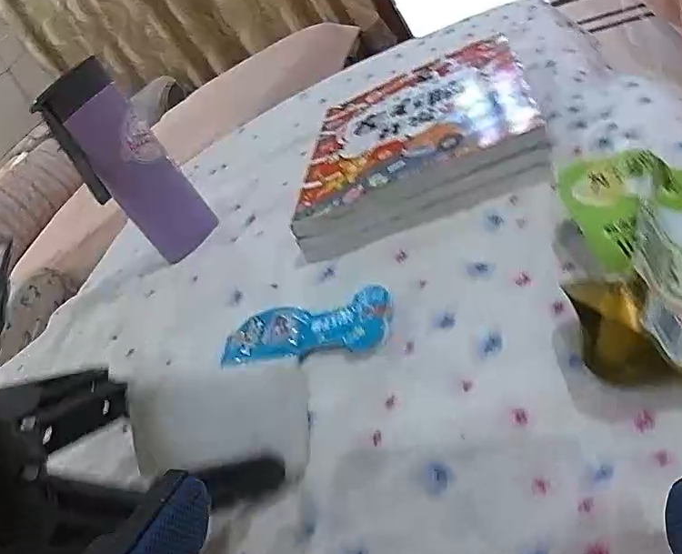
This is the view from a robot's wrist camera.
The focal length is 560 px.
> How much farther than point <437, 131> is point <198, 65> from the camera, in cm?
201.4 cm.
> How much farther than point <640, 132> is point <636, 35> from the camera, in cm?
119.7 cm.
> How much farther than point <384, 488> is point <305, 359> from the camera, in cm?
8.2 cm.
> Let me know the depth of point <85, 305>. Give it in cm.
55.3 cm.
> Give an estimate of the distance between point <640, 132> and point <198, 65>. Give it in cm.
240.0 cm.
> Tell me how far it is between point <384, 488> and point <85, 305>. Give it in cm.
46.1 cm.
